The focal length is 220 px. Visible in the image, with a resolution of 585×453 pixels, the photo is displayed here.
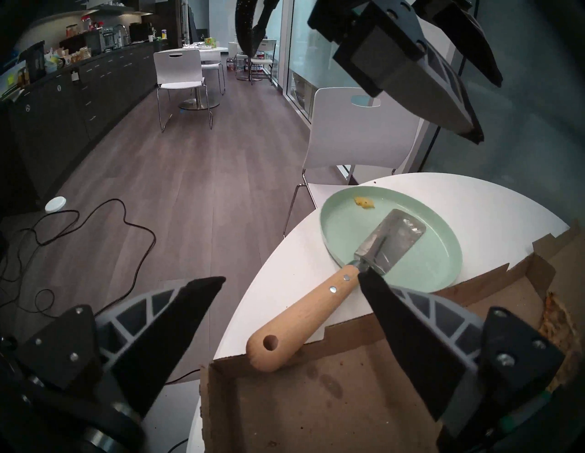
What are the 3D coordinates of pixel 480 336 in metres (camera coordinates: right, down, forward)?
(0.058, 0.035, 0.055)

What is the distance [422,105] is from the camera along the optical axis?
10.4 cm

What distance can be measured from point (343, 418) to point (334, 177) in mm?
1829

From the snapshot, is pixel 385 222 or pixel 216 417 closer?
pixel 216 417

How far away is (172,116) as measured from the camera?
2705mm

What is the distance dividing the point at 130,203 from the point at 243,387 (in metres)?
1.680

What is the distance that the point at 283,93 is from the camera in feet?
12.164

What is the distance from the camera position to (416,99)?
10.3cm

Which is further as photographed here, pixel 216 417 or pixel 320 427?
pixel 320 427

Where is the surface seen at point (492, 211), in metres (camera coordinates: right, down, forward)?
(0.386, -0.019, 0.366)

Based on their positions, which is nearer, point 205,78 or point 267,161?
point 267,161

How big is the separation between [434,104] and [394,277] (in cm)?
18.9

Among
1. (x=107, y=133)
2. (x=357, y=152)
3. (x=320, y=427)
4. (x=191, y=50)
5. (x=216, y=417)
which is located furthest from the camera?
(x=107, y=133)

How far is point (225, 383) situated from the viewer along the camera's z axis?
5.78 inches

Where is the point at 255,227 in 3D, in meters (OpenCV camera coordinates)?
(-0.209, 0.033, 1.362)

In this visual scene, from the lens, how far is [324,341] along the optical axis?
163 mm

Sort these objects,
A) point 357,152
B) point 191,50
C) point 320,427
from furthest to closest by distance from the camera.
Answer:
point 191,50
point 357,152
point 320,427

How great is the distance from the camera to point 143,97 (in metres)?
3.183

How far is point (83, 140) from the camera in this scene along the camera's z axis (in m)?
1.774

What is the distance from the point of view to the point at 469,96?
748mm

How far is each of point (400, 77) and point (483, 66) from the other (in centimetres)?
11.3

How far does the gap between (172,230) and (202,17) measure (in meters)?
5.378

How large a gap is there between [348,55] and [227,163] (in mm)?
1934
